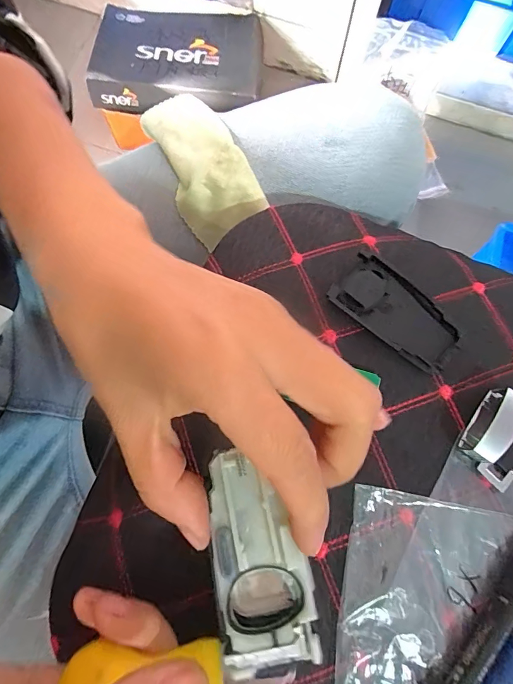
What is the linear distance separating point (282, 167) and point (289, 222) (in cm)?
4.8

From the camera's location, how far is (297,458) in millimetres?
112

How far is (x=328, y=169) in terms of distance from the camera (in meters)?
0.240

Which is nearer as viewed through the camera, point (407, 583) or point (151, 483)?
point (151, 483)

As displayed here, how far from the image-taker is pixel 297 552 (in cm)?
13.1

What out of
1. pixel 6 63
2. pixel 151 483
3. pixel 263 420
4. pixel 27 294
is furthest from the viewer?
pixel 27 294

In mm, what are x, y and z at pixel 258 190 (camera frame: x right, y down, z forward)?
(1, -94, 241)

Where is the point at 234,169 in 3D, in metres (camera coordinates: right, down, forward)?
(-0.013, -0.105, 0.238)

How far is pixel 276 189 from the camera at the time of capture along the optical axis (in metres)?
0.246

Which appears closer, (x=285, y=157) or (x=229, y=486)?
(x=229, y=486)

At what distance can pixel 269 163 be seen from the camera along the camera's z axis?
24.3 cm

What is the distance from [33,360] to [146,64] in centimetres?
62.8

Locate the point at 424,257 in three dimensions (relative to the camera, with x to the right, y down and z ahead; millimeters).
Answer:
(89, -45, 206)

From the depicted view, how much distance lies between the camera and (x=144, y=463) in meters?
0.128

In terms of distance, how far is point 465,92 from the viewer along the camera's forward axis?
77.3 cm

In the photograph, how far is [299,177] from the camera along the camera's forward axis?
0.243 m

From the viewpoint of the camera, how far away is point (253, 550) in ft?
0.437

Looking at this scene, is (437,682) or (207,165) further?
(207,165)

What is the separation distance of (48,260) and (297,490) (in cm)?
11.9

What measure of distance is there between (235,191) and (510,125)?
797 millimetres

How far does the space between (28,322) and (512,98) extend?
0.942m

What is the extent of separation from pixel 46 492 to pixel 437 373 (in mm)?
291

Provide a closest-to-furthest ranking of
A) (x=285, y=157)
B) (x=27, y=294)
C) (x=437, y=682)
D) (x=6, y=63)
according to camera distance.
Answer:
(x=437, y=682) < (x=6, y=63) < (x=285, y=157) < (x=27, y=294)
